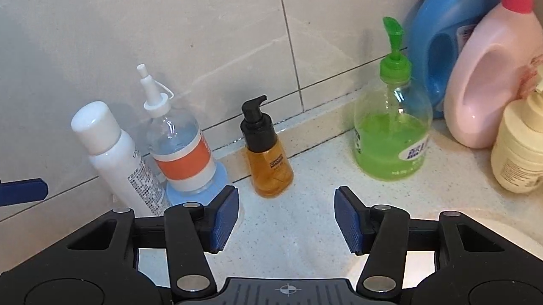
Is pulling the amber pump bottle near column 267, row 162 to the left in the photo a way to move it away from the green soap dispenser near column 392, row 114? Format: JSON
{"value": "yes"}
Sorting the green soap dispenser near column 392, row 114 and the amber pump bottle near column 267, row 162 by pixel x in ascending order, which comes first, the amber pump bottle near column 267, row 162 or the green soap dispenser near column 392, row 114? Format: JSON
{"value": "the amber pump bottle"}
